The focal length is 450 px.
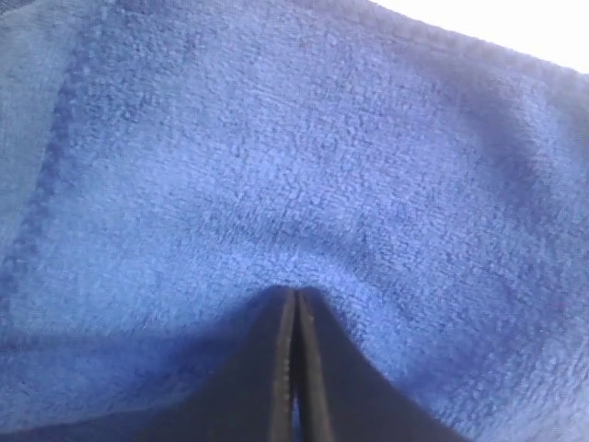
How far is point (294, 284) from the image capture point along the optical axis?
11.9cm

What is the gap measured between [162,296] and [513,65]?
4.43 inches

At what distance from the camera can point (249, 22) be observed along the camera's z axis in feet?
0.413

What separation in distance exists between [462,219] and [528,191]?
18 millimetres

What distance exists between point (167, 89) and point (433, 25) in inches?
2.94

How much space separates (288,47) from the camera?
0.413 feet

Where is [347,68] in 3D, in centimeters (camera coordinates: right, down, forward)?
(1.5, -3.8, 12.6)

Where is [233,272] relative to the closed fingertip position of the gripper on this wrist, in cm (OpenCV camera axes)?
(-1.6, -1.4, 0.1)

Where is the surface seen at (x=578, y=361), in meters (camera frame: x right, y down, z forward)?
(0.071, 0.039, 0.114)

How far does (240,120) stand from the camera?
0.405 ft

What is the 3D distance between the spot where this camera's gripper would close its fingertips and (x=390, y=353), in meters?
0.027

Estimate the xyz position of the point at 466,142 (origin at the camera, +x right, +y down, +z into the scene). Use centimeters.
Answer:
(4.7, -1.7, 12.4)

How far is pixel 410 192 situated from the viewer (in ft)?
0.402

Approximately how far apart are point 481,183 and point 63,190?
11.1 cm

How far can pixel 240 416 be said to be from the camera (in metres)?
0.063

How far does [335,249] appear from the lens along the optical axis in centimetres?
12.2

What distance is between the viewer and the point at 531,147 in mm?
120

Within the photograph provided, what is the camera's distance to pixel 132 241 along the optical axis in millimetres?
121

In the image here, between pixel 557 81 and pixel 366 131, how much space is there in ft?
0.169

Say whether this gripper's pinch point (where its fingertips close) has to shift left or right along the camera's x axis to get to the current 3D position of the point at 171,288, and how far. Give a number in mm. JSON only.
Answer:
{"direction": "left", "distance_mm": 32}

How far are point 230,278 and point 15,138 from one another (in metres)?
0.068
